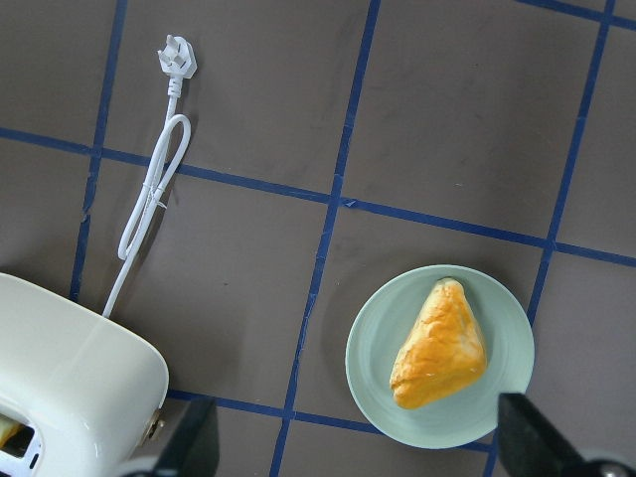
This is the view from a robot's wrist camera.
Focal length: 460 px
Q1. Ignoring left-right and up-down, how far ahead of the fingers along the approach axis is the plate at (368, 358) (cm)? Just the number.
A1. 32.2

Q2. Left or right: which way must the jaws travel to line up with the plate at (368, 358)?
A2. right

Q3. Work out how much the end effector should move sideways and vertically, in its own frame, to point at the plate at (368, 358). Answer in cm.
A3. right by 3.8, down by 9.9

